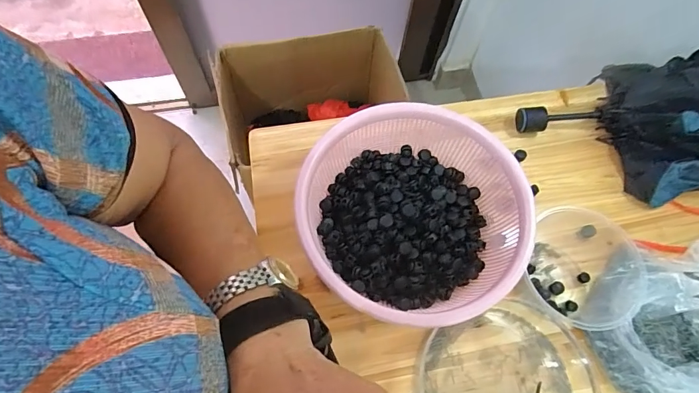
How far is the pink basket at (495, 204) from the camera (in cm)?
54.3
